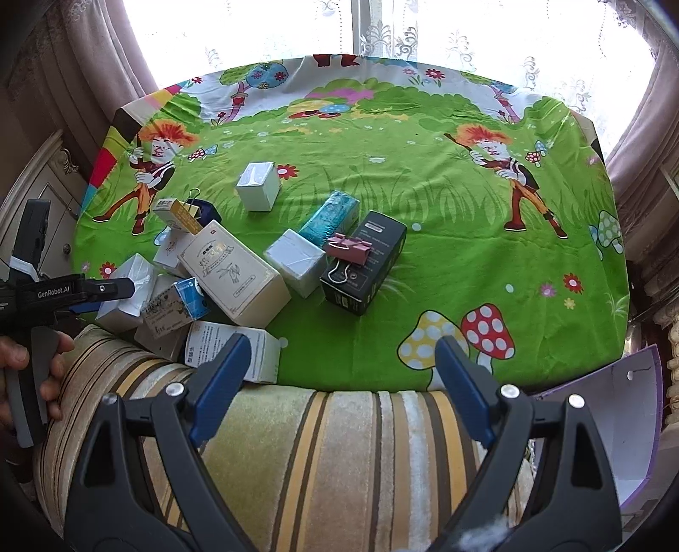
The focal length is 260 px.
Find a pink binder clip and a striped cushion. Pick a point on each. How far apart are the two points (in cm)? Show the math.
Pink binder clip: at (348, 251), depth ≈ 20.0 cm
Striped cushion: at (331, 450), depth ≈ 11.8 cm
Gap across the image ≈ 11.4 cm
Depth gap = 20.0 - 11.8 = 8.2 cm
Straight-line distance = √(gap across the image² + depth gap²) = √(11.4² + 8.2²) = 14.0 cm
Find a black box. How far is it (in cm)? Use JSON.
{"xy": [364, 263], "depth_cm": 20.2}
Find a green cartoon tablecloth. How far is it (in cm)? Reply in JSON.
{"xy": [424, 178], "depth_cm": 31.2}
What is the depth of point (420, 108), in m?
0.416
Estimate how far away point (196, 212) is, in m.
0.251
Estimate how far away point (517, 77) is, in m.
0.436
